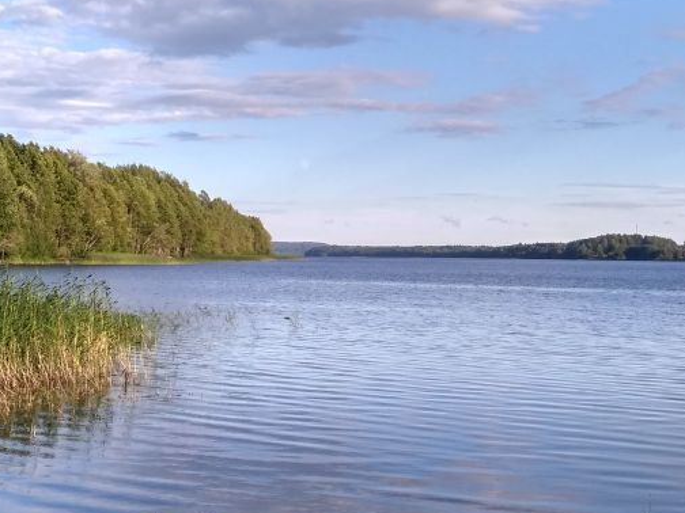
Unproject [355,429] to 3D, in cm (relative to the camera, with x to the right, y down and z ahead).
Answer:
(21, 274, 1777)

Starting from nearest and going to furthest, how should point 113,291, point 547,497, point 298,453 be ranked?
point 547,497, point 298,453, point 113,291

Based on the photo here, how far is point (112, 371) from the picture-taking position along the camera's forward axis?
23.5 metres

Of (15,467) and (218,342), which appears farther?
(218,342)

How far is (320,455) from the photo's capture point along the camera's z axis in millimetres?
15505

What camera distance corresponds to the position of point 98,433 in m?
16.9

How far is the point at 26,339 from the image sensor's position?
20.8m

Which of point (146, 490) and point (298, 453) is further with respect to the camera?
point (298, 453)

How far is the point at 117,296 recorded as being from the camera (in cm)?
5525

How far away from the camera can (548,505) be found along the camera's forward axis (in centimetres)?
1246

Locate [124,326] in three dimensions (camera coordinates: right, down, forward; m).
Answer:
(-5.37, 1.73, 27.81)

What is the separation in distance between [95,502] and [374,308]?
40863 millimetres

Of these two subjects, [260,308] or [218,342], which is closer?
[218,342]

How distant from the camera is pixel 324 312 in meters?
48.4

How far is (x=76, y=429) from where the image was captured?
17239mm

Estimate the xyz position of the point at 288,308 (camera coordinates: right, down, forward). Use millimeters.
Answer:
(-2420, 2369, 50836)

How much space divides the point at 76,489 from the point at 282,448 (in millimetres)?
3647

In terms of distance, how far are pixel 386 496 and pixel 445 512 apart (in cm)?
100

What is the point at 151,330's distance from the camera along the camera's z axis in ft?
110

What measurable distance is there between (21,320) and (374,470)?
29.9ft

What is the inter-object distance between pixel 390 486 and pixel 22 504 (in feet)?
13.9

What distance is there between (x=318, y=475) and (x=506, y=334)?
941 inches

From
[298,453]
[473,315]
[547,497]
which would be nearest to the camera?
[547,497]
